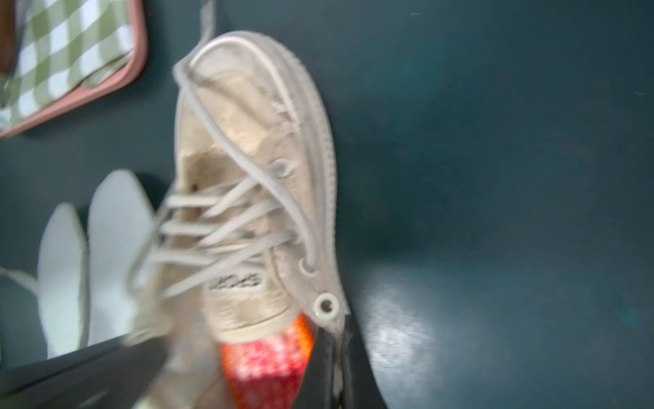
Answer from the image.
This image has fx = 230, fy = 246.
Input: What distance along the pointing axis separates the jaws from the pink tray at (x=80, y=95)? I need it in millimeters.
Output: 159 mm.
Input: what correction lines the end effector up with the pink tray? horizontal and vertical
I need it in millimeters.
Output: Left: 227 mm, then up: 75 mm.
